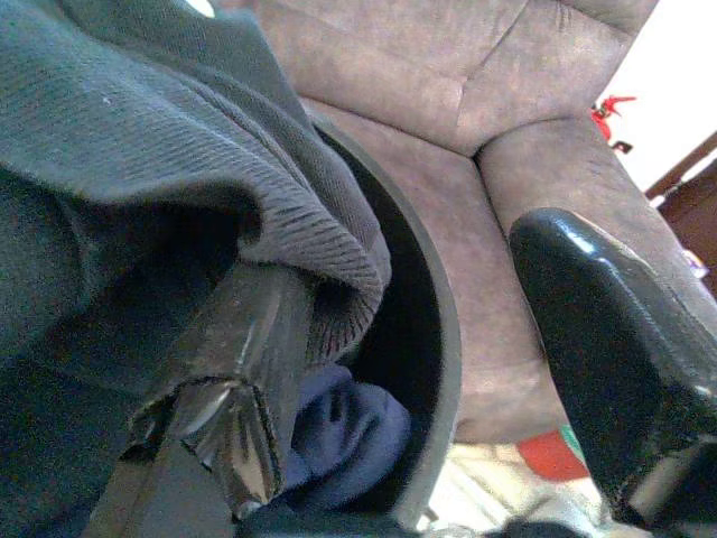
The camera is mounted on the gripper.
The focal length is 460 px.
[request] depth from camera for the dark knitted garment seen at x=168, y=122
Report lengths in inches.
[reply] 3.0 inches
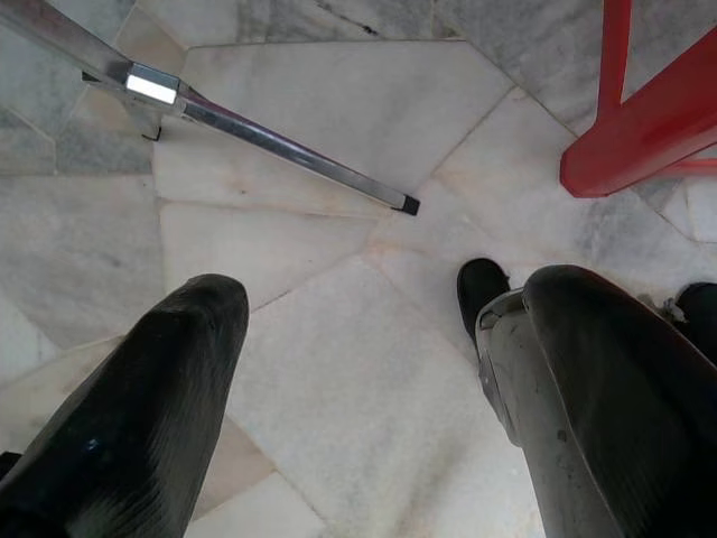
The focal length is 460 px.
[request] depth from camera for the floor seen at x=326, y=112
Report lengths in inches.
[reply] 25.4 inches
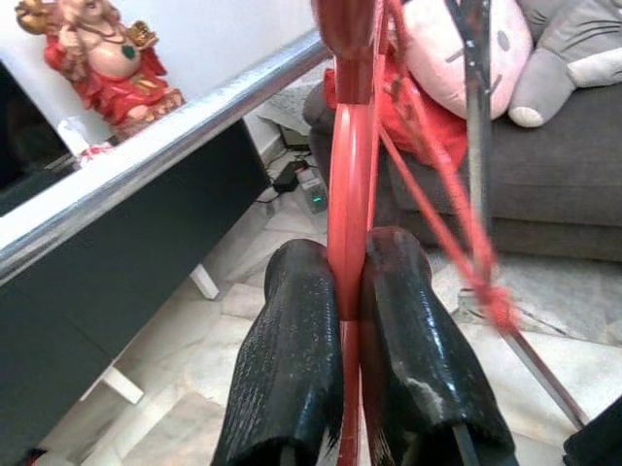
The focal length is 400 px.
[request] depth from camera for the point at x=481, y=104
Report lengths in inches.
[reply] 16.8 inches
